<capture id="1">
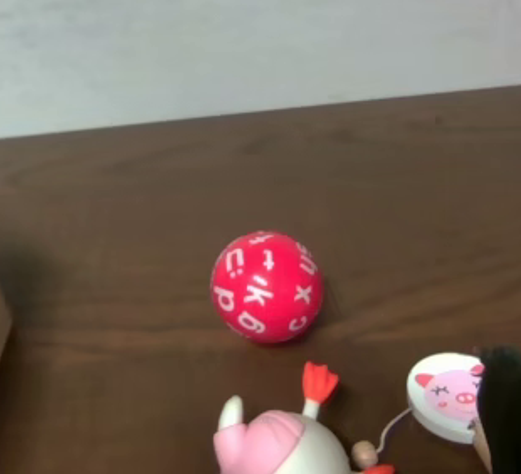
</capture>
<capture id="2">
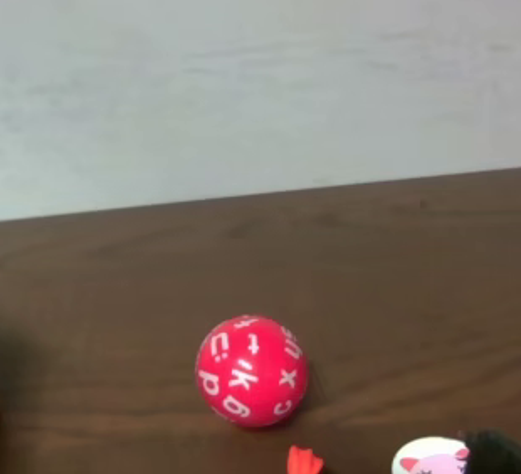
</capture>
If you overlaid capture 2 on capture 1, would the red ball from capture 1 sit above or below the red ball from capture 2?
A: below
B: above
B
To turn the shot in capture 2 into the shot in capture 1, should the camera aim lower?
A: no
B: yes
B
